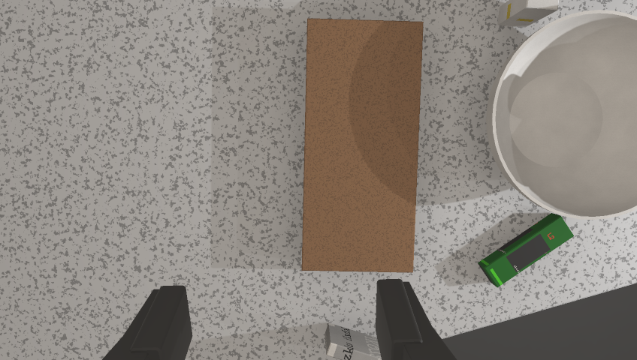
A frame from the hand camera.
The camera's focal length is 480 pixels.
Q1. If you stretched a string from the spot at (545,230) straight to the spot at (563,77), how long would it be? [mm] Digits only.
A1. 140

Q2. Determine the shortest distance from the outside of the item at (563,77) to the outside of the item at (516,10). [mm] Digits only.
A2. 7

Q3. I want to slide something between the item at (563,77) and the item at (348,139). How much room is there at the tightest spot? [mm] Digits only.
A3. 54

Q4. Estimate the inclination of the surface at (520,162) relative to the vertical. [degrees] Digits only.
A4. 51

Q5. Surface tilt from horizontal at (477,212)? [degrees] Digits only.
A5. 0

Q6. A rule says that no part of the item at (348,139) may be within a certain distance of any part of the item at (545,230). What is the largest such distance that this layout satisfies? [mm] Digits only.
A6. 67

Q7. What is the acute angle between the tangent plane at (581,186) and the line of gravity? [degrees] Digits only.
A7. 44

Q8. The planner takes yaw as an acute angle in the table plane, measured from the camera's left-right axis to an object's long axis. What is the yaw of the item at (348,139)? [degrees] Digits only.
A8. 89

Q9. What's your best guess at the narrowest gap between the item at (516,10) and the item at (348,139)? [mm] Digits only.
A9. 74

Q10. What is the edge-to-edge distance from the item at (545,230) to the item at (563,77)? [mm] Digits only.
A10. 21

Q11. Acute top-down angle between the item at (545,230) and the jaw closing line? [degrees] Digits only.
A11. 33

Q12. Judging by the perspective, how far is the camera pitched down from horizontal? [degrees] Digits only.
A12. 85

